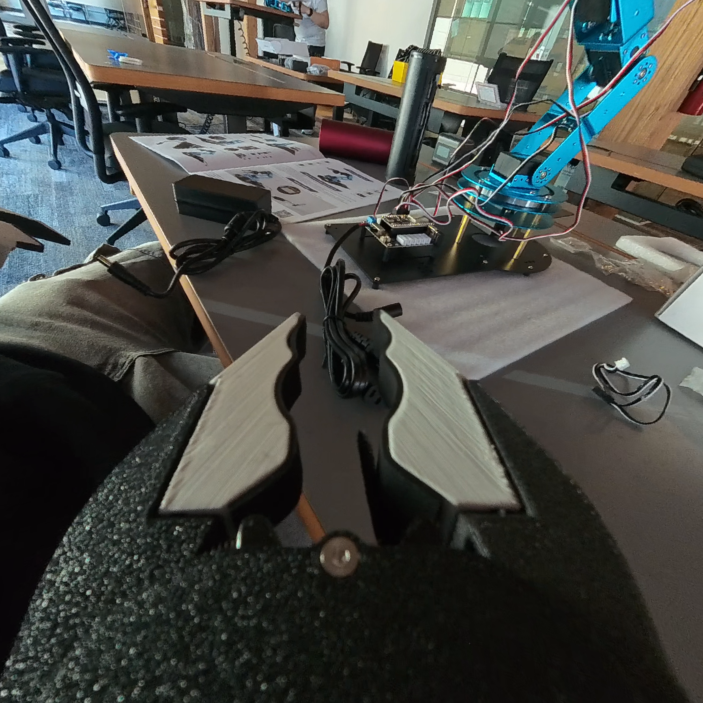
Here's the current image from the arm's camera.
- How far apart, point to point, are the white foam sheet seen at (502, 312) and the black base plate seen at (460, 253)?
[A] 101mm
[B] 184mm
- A
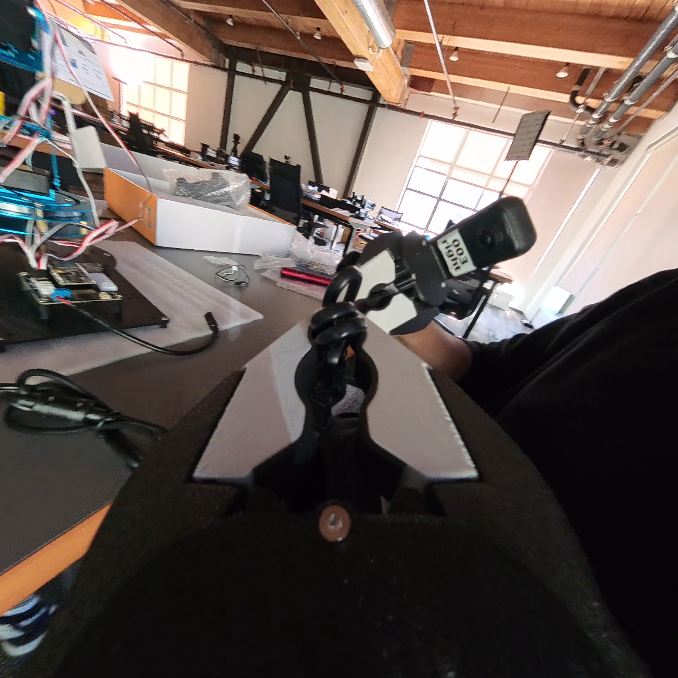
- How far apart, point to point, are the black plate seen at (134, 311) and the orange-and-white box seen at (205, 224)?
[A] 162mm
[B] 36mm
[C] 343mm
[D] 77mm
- C
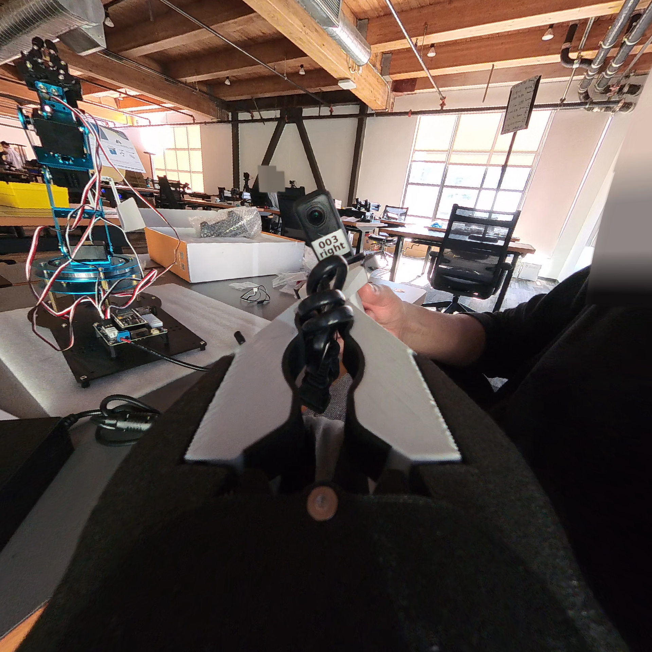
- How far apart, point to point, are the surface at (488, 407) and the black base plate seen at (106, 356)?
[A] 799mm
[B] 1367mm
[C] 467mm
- C
